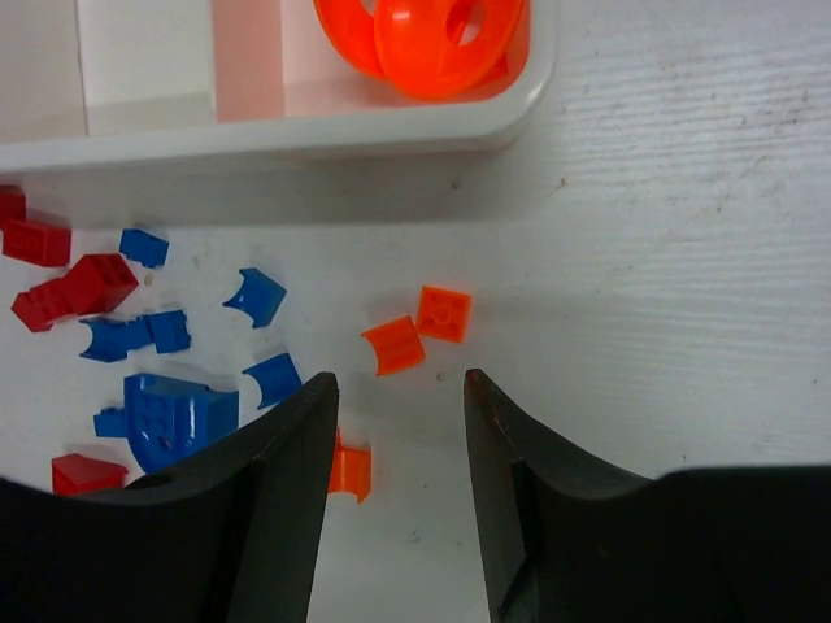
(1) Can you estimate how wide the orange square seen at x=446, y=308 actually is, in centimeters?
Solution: It's about 1.6 cm across.
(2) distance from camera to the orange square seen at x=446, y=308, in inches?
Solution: Depth: 6.5 in.
